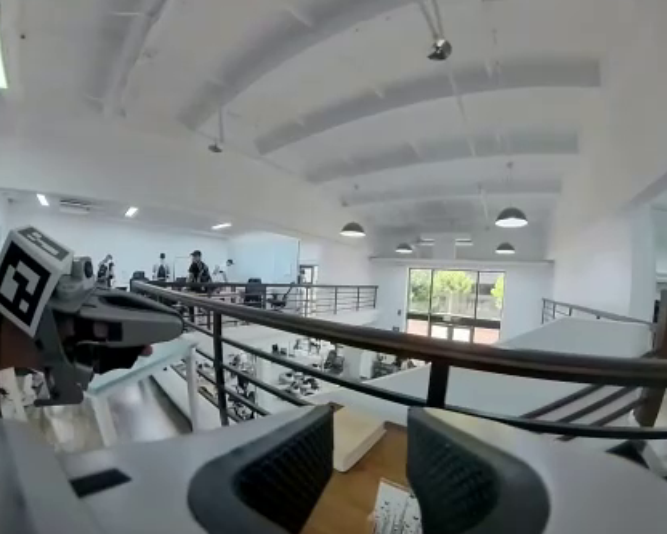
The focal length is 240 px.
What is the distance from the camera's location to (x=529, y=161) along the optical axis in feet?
11.102

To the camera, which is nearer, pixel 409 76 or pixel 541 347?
pixel 541 347

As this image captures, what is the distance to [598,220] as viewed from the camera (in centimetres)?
221.0

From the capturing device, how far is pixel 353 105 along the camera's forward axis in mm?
3379

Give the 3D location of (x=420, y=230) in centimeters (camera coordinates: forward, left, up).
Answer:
(609.4, -227.8, 100.1)

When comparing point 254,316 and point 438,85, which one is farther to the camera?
point 438,85

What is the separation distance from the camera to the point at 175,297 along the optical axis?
1.986 m

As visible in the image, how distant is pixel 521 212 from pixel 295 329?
151.08 inches

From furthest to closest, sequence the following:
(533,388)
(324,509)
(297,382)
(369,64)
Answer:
1. (297,382)
2. (369,64)
3. (533,388)
4. (324,509)

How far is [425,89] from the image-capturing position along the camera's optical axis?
108.21 inches

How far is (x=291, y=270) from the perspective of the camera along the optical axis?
570.4 cm

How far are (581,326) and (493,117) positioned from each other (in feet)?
10.428

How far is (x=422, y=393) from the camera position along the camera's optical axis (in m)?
2.058

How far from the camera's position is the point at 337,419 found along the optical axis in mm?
653

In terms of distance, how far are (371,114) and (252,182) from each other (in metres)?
2.753

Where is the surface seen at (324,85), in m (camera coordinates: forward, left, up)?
(3.014, 0.198, 2.515)

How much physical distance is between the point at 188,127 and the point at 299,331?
432.8 centimetres
